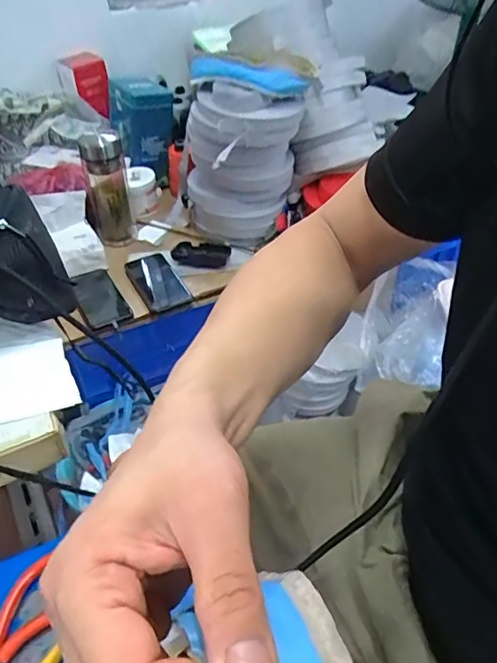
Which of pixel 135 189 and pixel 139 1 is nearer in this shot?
pixel 135 189

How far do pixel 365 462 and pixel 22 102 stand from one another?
1208mm

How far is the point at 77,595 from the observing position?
0.568ft

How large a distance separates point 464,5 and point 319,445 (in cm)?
120.2

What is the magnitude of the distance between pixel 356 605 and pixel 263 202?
758mm

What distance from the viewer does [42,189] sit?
107.5 cm

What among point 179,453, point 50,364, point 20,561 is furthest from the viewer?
point 50,364

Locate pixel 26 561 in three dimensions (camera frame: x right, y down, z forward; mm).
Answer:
(-183, 189, 428)

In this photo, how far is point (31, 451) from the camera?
41.1 cm

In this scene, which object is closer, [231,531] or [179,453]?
[231,531]

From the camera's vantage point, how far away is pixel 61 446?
42.8 centimetres

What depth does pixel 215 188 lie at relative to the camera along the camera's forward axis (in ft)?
3.286

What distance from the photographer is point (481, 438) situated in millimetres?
303

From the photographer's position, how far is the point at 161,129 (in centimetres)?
118.5

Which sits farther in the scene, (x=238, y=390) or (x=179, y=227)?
(x=179, y=227)

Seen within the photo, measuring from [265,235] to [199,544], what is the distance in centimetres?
91.5

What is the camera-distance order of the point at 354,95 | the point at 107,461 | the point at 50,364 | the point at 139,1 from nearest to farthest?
1. the point at 50,364
2. the point at 107,461
3. the point at 354,95
4. the point at 139,1

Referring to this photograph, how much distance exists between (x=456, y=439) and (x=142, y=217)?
3.121 ft

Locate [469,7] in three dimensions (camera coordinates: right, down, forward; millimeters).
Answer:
(521, -765, 1229)

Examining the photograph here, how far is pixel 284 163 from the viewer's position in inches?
39.65

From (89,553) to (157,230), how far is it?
3.185ft

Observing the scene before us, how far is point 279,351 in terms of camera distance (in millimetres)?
330

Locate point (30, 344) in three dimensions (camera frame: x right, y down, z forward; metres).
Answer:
(-0.197, 0.012, 0.470)
